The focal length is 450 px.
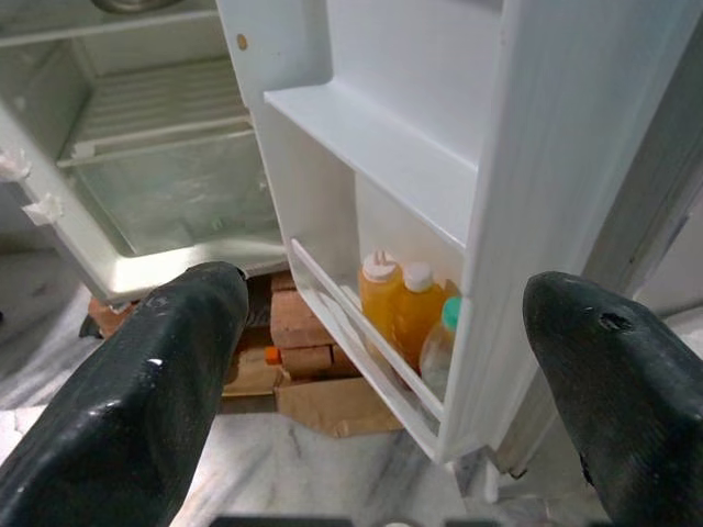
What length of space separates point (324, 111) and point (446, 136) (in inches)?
5.49

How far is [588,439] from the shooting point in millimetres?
78

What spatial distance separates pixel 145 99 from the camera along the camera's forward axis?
758 mm

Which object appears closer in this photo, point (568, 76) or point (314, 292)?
point (568, 76)

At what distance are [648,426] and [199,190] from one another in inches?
30.99

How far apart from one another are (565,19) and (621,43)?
34 millimetres

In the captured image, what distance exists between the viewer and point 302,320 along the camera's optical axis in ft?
2.627

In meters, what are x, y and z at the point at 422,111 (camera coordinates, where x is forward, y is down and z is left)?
(0.354, -0.120, -0.055)

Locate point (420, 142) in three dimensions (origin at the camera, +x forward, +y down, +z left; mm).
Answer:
(366, -99, -54)

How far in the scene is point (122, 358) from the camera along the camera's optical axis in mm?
62

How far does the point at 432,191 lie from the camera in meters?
0.328

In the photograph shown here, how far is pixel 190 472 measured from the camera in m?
0.075

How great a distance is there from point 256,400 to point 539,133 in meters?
0.819

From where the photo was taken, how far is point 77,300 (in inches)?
44.26

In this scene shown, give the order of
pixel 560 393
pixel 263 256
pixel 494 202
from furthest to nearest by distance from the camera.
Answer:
pixel 263 256
pixel 494 202
pixel 560 393

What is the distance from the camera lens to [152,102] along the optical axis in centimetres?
75.0

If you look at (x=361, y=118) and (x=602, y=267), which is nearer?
(x=602, y=267)
